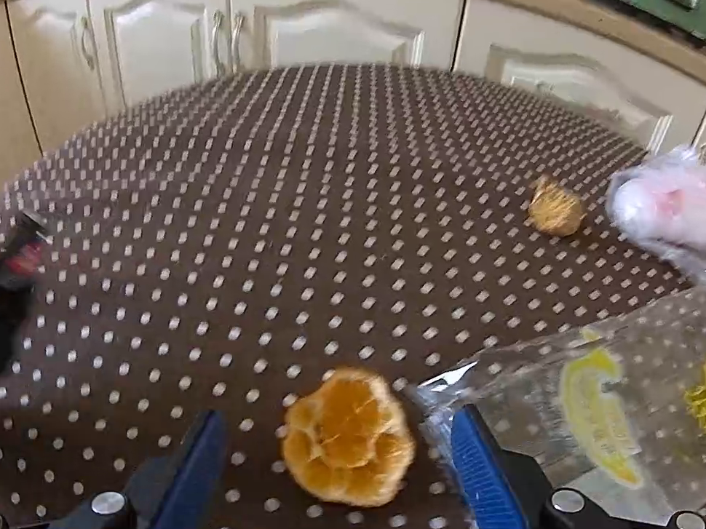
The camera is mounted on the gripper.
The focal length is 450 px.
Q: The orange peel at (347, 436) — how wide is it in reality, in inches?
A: 1.5 in.
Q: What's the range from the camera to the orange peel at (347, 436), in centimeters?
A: 12.7 cm.
